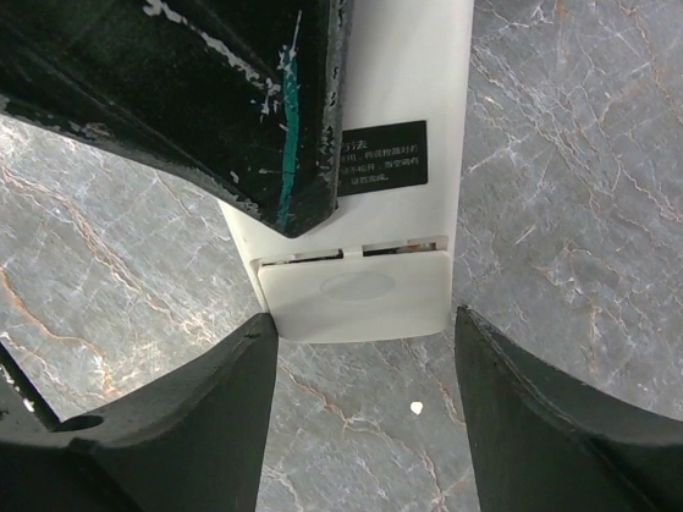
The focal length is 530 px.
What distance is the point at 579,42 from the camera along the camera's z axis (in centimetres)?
23.5

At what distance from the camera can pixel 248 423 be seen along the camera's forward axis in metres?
0.11

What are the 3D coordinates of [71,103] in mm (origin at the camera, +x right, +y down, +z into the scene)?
(-37, -21, 74)

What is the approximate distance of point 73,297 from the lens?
9.45 inches

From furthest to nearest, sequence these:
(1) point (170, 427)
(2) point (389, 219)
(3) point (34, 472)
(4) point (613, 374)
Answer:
(4) point (613, 374) → (2) point (389, 219) → (1) point (170, 427) → (3) point (34, 472)

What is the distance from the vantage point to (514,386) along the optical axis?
88mm

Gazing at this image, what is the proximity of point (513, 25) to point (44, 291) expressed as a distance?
0.24 meters

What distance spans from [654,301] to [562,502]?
0.797 feet

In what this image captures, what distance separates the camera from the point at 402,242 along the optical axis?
0.12 metres

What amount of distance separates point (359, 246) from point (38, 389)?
7.82 inches

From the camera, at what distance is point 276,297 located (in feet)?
0.45

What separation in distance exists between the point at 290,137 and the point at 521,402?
0.06 m

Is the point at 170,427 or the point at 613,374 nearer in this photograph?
the point at 170,427

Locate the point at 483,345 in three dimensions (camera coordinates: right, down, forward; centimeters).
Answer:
(3.0, 1.9, 11.1)

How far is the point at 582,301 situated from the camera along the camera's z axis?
0.26m

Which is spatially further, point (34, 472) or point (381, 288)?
point (381, 288)

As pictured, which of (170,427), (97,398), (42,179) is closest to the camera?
(170,427)

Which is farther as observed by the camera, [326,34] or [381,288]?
[381,288]

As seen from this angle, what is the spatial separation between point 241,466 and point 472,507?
0.724 ft

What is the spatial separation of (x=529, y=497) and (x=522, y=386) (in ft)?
0.06

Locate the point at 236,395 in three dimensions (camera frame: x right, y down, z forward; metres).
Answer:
(-0.020, 0.027, 0.103)

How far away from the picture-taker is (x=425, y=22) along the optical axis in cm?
8.5

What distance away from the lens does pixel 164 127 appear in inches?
3.33
